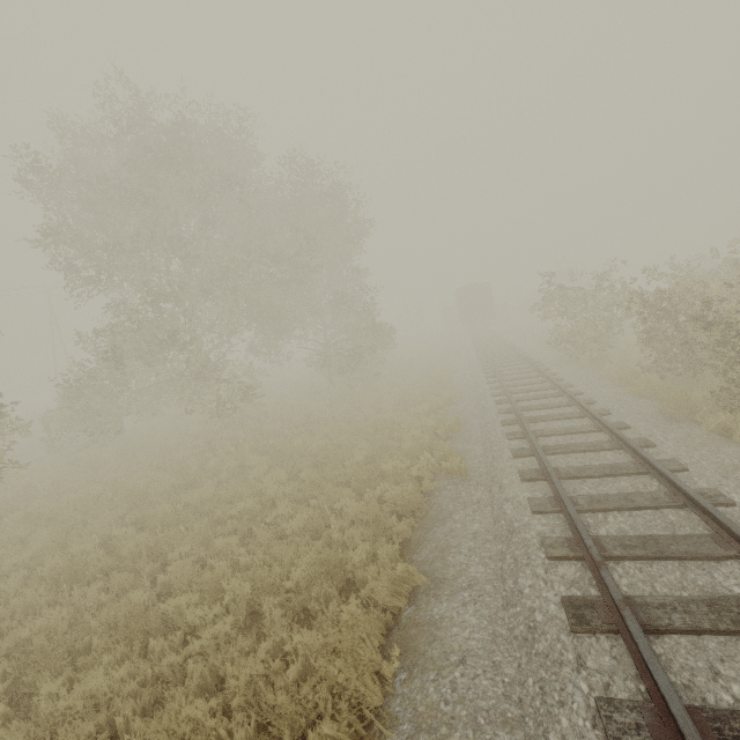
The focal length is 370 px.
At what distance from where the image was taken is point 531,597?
160 inches

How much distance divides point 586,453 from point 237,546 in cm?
693

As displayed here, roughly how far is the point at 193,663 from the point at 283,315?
1516 cm

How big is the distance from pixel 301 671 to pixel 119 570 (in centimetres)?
488

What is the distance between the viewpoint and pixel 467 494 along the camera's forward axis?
22.1 ft

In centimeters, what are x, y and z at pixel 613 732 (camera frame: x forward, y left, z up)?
(265, -175, -260)

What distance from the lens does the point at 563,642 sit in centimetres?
345

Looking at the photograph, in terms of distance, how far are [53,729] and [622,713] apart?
5.59 m

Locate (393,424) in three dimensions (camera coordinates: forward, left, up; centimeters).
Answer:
(1188, -76, -176)

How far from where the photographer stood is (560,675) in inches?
125

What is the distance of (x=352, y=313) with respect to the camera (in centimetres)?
1942

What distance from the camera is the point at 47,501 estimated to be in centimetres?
1092

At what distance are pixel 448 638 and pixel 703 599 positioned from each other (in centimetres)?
249

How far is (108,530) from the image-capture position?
28.4ft

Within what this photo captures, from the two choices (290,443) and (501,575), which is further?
(290,443)

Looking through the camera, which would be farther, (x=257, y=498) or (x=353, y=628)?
(x=257, y=498)

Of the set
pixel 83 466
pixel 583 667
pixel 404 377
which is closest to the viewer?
pixel 583 667

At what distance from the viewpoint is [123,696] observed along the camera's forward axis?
4297mm

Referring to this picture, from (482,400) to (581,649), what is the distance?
936 centimetres

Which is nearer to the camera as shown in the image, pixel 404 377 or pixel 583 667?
pixel 583 667

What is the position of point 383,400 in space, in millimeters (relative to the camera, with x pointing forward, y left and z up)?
(16375, -588, -1356)

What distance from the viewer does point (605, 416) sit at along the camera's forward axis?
8.80 metres

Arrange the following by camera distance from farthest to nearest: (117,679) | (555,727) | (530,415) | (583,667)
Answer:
(530,415) > (117,679) > (583,667) > (555,727)
